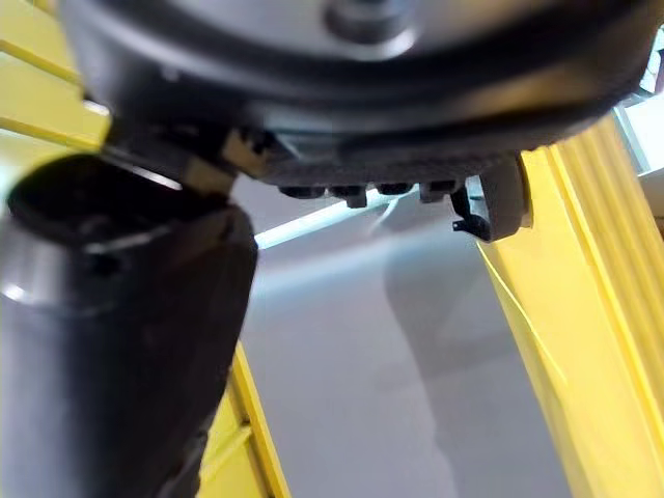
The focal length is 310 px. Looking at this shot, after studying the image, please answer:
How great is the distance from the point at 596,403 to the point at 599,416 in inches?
0.64

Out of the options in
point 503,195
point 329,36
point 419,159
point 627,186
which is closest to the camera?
point 329,36

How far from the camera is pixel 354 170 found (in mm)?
69

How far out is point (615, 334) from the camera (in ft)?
0.703

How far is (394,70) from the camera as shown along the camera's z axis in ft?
0.145

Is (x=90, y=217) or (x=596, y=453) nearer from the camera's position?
(x=90, y=217)

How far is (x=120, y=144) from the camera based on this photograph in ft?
0.163

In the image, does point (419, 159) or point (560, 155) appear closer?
point (419, 159)

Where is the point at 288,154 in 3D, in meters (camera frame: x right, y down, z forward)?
(-0.010, -0.020, 0.061)

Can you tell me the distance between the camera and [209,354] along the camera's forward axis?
61 millimetres

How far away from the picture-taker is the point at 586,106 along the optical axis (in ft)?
0.165

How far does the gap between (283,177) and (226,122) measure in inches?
0.86

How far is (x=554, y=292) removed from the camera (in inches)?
11.91

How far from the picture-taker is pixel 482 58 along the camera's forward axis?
4.3 centimetres

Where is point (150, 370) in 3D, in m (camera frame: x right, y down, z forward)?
(-0.030, 0.018, 0.050)

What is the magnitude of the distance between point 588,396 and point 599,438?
2.02 inches

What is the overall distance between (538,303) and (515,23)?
0.389m

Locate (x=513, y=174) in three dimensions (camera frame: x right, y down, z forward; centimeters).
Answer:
(14.5, -6.9, 26.5)

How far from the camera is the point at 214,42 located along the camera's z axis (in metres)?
0.041

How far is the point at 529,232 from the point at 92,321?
0.350 meters

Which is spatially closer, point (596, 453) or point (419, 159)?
point (419, 159)

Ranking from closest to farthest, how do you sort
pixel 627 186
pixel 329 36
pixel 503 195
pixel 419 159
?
1. pixel 329 36
2. pixel 419 159
3. pixel 627 186
4. pixel 503 195

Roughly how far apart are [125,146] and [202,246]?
2.0 cm
